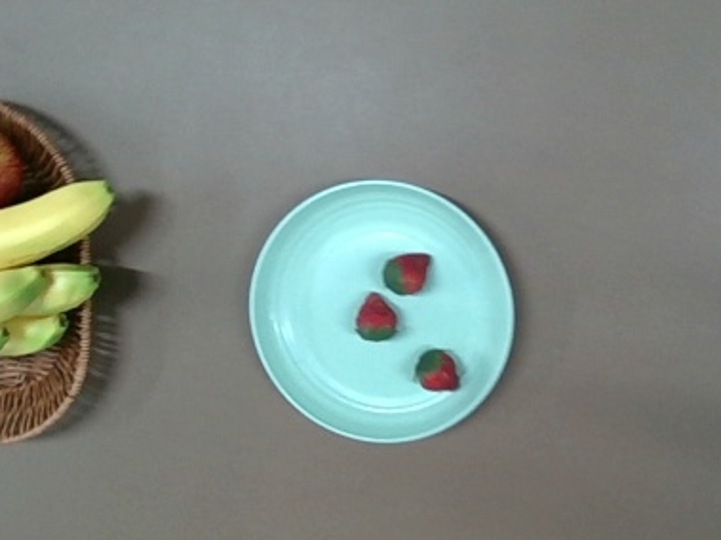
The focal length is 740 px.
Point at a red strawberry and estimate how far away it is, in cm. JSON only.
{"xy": [375, 318], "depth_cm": 54.3}
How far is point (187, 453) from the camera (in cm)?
61.9
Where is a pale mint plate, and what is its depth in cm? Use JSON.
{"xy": [320, 261], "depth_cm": 56.6}
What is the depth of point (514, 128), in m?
0.532
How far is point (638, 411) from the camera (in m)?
0.565
